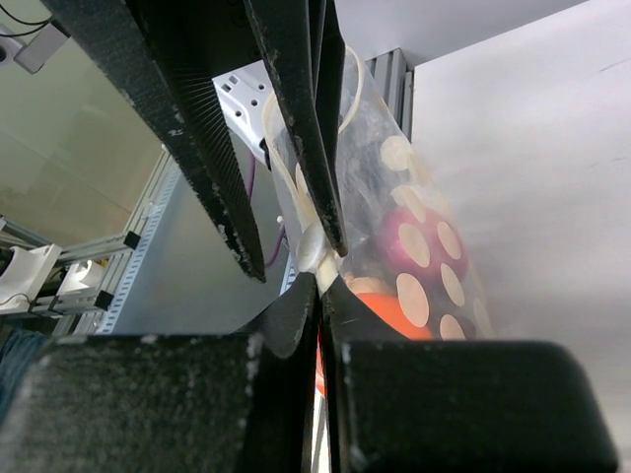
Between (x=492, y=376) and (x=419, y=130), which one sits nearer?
(x=492, y=376)

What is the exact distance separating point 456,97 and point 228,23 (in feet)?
1.450

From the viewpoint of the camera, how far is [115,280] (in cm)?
69.6

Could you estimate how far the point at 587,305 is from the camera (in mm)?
300

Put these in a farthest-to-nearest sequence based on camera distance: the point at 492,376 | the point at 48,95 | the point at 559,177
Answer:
the point at 48,95 > the point at 559,177 > the point at 492,376

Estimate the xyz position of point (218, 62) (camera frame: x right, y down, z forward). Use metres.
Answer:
(-0.037, -0.064, 0.140)

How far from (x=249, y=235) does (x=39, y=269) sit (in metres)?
0.906

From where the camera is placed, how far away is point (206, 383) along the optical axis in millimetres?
32

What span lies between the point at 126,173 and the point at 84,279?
0.932 meters

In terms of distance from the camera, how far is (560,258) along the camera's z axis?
0.328 metres

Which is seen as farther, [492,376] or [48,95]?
[48,95]

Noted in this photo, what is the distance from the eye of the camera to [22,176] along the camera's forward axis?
1276mm

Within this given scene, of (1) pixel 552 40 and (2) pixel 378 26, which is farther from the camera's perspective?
(2) pixel 378 26

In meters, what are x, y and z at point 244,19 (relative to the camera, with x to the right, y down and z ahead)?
(-0.026, -0.075, 0.131)

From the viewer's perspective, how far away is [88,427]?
31 mm

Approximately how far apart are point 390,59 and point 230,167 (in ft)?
1.950

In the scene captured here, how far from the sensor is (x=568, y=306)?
12.05 inches

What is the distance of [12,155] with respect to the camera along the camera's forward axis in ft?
4.118

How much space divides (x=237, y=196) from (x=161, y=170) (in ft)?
2.718

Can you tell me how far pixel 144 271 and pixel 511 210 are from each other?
0.587m

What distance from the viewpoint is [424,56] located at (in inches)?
24.40

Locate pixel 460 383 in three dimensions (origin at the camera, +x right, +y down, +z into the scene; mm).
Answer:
(11, 12, 31)

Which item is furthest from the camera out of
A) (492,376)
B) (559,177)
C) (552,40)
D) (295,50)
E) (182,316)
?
(182,316)
